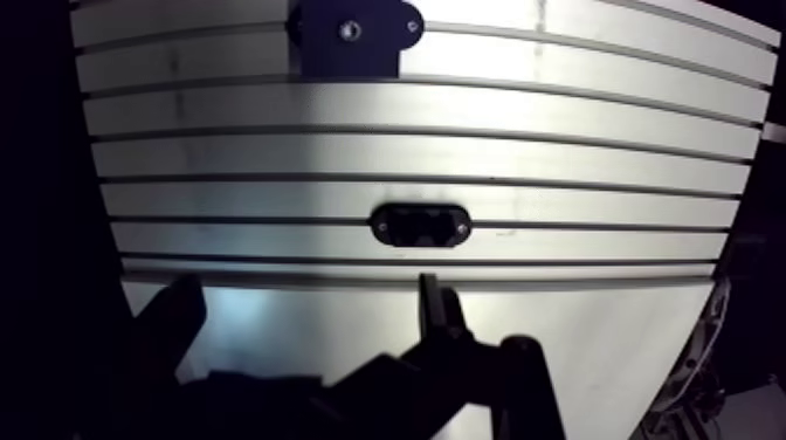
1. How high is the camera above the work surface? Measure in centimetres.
40.9 centimetres
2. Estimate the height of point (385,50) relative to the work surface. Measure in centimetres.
7.1 centimetres
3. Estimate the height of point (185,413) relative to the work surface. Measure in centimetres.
35.5 centimetres
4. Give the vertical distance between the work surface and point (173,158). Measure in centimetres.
0.0 centimetres
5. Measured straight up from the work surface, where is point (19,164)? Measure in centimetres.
2.8 centimetres
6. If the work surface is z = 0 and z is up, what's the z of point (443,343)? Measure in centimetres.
32.2 centimetres
